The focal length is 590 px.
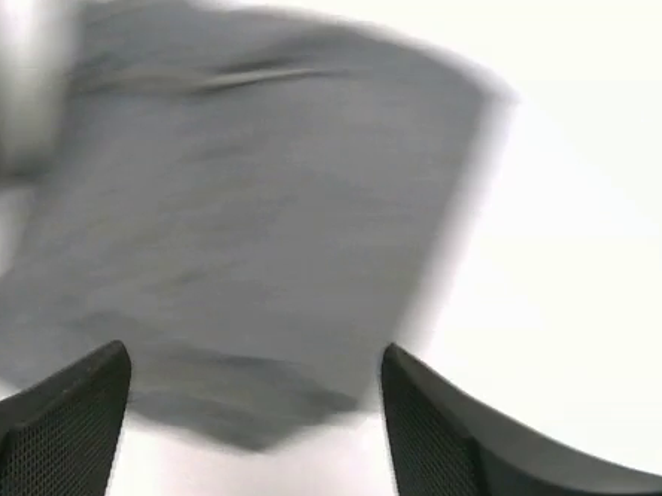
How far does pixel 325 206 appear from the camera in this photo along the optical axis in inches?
13.68

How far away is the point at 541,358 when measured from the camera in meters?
0.36

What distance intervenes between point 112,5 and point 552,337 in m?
0.33

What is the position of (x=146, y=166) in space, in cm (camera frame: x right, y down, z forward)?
(-11.1, -4.9, 34.8)

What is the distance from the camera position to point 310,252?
34.6 cm

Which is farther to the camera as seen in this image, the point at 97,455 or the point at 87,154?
the point at 87,154

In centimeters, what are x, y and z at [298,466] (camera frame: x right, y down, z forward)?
(-2.0, 13.7, 35.6)

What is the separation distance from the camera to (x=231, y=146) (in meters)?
0.35

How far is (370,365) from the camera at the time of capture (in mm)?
354

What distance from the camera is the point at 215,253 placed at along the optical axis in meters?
0.34

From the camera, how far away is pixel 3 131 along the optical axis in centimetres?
35.9

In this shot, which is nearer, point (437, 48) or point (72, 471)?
point (72, 471)

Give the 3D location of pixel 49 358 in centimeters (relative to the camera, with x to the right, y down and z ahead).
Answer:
(-17.8, 7.0, 35.1)

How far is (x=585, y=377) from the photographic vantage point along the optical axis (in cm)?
35.6

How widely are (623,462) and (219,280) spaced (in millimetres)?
266

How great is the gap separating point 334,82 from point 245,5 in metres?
0.07

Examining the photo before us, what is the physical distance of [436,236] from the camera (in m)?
0.36

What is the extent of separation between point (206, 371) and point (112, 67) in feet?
0.64

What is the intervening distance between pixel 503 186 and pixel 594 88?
0.249ft

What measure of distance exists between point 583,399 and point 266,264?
0.21 meters

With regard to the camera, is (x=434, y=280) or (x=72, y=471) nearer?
(x=72, y=471)
